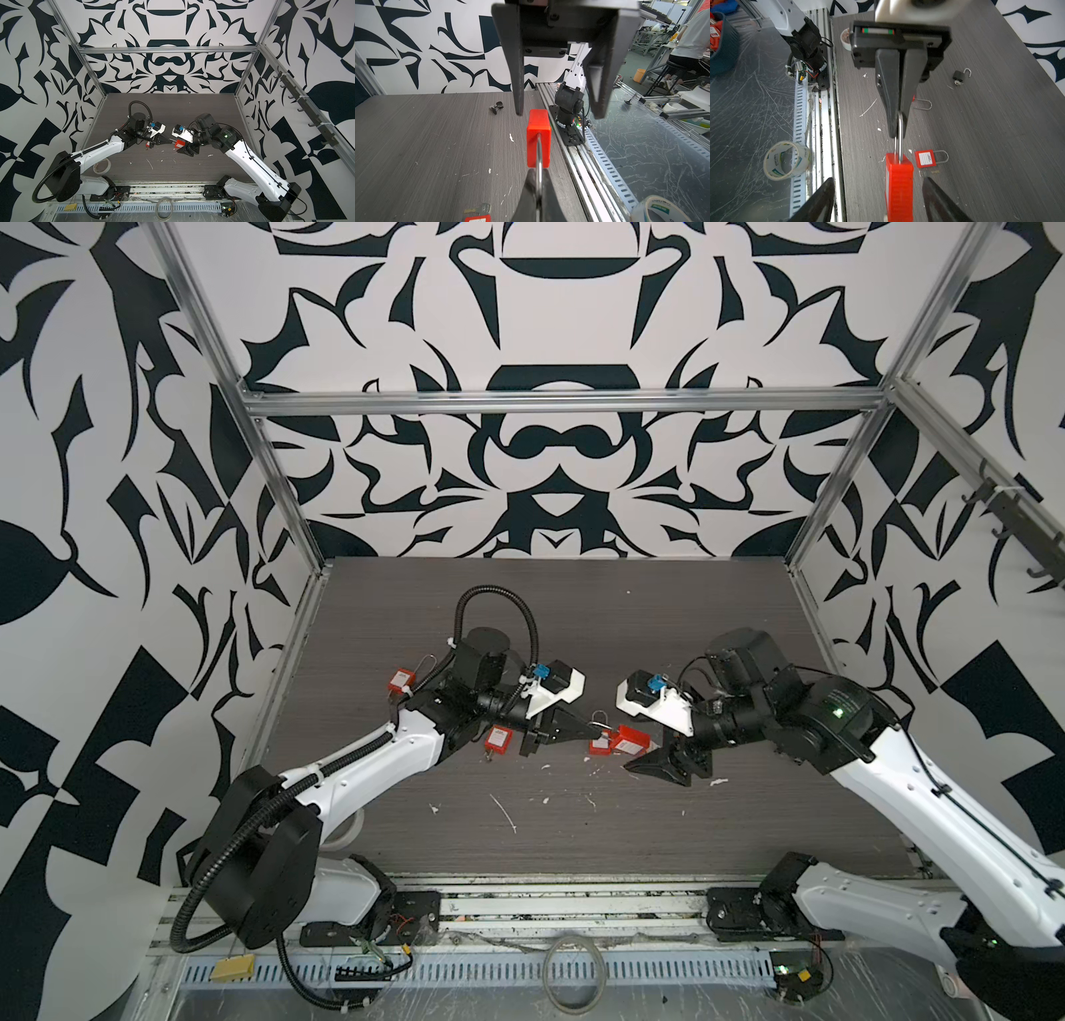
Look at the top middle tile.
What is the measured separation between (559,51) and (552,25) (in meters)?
0.04

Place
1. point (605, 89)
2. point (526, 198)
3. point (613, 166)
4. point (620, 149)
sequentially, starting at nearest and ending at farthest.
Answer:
point (526, 198)
point (605, 89)
point (613, 166)
point (620, 149)

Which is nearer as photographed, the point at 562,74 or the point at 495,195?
the point at 495,195

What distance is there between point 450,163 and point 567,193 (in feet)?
1.02

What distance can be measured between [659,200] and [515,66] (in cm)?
38.2

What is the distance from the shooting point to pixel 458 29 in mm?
505

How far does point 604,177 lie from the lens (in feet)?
1.09

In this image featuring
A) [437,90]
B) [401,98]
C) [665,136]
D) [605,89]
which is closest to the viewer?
[605,89]

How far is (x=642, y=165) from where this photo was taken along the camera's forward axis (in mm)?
368

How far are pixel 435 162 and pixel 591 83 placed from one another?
418mm

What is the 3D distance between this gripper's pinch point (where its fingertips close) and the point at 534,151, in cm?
1.9

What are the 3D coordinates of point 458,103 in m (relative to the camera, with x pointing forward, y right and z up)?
(0.528, -0.336, 0.012)

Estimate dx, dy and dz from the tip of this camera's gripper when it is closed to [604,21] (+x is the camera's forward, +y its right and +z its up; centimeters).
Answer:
(1.0, 5.7, 11.7)

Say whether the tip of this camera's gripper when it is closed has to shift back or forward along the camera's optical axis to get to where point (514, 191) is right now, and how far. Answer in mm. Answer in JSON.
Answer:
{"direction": "forward", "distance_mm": 198}

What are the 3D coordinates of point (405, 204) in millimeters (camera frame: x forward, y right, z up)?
(258, -273, -191)

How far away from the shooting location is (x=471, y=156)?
0.35 meters

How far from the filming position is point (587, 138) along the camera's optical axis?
0.43 m

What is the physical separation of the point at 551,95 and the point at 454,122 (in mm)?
428

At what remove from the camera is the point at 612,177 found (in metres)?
0.34

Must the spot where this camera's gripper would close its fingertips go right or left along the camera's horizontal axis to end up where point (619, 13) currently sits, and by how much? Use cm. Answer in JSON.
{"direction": "right", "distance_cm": 6.2}

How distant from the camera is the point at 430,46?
515 mm

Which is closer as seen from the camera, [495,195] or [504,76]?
[495,195]

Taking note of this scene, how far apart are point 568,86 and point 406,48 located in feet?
2.17

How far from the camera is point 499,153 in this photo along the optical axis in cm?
36.6

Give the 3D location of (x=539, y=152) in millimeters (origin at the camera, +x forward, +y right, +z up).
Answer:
(90, 2, -32)

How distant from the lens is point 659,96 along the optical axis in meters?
0.65
